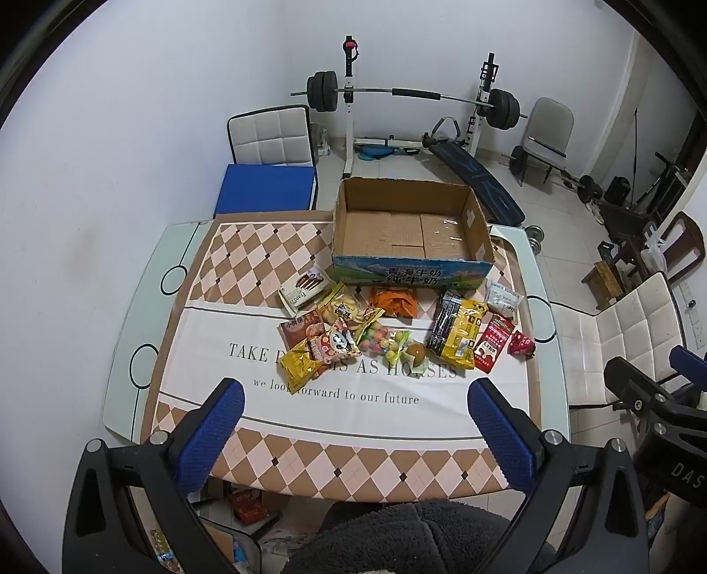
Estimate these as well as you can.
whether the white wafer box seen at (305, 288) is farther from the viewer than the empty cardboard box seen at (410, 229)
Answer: no
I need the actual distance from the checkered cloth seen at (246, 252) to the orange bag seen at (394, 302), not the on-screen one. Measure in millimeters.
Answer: 408 millimeters
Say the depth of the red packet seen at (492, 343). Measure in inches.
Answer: 21 inches
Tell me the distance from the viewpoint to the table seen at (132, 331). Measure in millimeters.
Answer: 566 millimeters
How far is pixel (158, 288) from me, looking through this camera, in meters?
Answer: 0.63 meters
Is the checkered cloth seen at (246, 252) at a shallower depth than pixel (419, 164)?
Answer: yes
